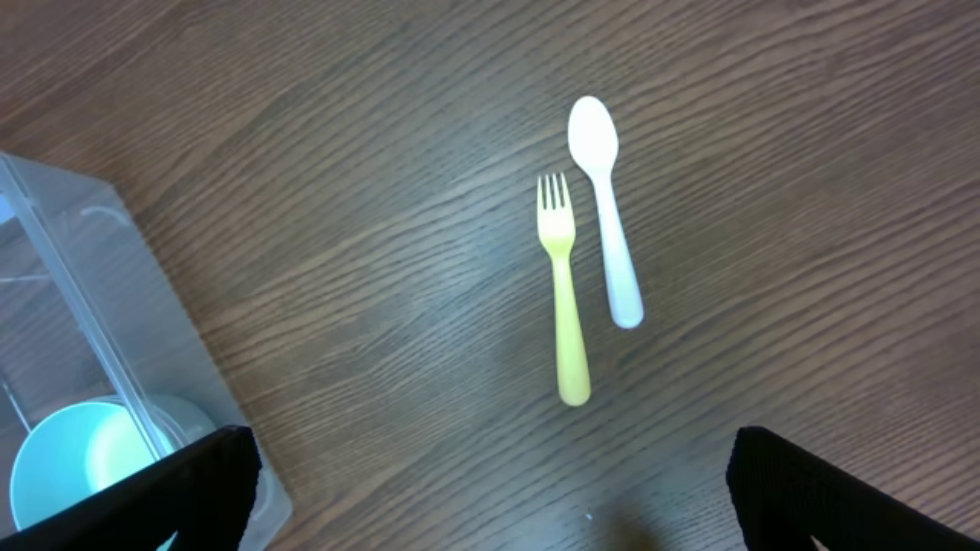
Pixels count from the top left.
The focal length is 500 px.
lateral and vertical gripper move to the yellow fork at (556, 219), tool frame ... right 5 cm and down 4 cm
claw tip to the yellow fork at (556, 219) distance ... 27 cm
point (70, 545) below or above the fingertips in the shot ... below
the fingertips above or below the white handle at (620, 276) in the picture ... below
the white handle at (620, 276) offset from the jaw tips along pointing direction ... 24 cm
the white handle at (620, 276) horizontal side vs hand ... right
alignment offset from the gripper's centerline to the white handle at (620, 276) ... right 9 cm and down 7 cm
